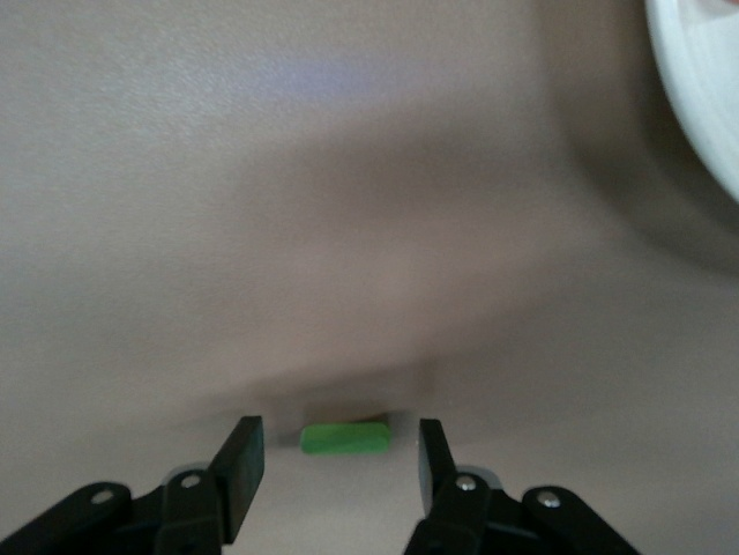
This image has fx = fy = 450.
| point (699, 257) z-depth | 147 millimeters |
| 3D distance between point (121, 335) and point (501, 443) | 144 millimeters |
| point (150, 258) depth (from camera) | 146 millimeters |
